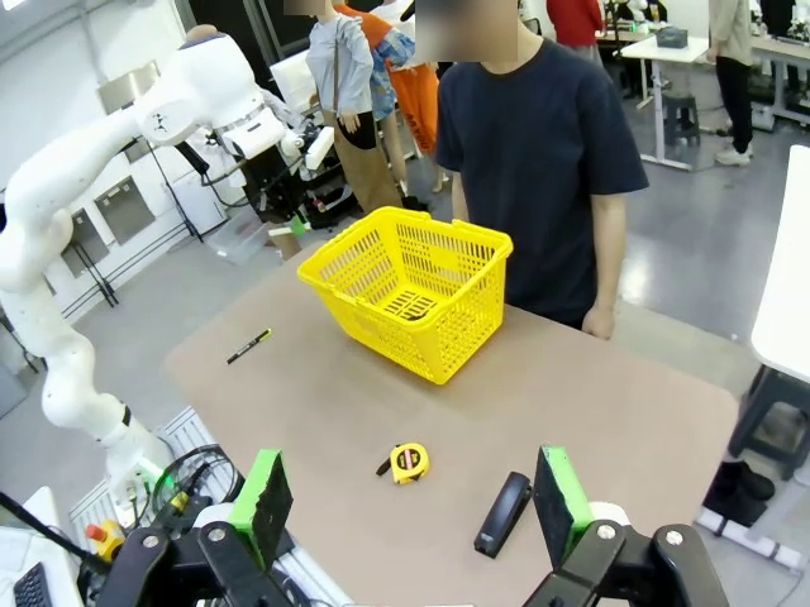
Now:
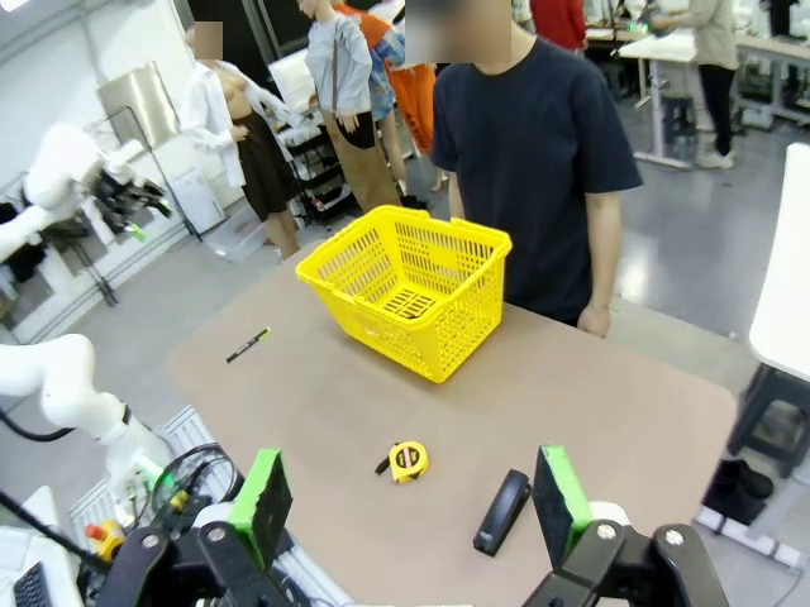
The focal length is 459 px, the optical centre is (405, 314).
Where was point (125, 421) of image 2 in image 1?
[126, 422]
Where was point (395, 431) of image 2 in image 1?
[396, 433]
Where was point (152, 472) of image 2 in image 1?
[152, 473]
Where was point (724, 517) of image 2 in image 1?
[725, 519]
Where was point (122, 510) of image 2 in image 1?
[122, 511]
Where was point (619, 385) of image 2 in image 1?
[620, 387]
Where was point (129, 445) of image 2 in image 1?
[130, 446]
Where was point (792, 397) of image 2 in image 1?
[793, 399]
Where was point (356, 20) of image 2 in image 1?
[357, 20]
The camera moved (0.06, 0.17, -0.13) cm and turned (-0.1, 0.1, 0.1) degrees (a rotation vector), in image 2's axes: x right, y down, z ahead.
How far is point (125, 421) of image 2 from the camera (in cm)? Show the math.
Same point in image 1: (126, 422)
Lens distortion: too large to triangulate
Depth by eye ≈ 91.6 cm
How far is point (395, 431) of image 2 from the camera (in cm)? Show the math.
Same point in image 1: (396, 433)
Lens distortion: small
Corrected for the turn = (396, 433) rotated by (0.1, -0.1, -0.1) degrees = (395, 432)
Disparity in y = 432 - 431 = 1 px, too small to triangulate
Depth by eye ≈ 75.7 cm
